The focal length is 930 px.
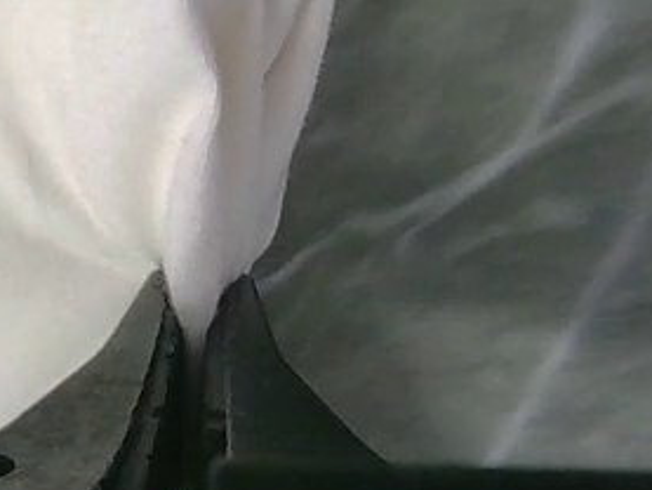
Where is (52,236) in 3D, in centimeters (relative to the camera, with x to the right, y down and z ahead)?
(-4.9, -0.1, 16.2)

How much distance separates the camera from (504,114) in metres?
0.14

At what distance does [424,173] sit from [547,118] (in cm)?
2.1

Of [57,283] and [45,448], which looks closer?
[45,448]

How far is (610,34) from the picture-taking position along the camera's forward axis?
0.447ft

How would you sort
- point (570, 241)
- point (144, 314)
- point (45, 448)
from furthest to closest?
point (570, 241) → point (144, 314) → point (45, 448)

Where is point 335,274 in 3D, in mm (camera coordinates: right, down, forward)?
(1, 5, 162)

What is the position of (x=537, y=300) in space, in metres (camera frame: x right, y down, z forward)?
(0.035, 0.009, 0.158)

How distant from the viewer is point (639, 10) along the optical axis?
134mm

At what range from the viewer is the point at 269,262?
16.3cm

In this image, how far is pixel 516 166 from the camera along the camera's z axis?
5.83 inches

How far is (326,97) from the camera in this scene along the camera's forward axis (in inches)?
5.81

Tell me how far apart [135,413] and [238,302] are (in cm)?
4.0

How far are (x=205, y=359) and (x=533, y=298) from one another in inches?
2.77

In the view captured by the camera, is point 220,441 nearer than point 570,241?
Yes

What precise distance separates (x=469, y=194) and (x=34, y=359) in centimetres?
8.7

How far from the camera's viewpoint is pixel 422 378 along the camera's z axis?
0.555ft

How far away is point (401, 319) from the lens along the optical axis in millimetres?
164

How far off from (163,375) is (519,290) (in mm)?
76

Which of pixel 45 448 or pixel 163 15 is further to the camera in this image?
pixel 163 15

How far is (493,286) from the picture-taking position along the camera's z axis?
0.520 ft

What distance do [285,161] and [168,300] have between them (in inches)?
1.12

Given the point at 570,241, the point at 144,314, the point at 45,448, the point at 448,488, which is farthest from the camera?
the point at 570,241
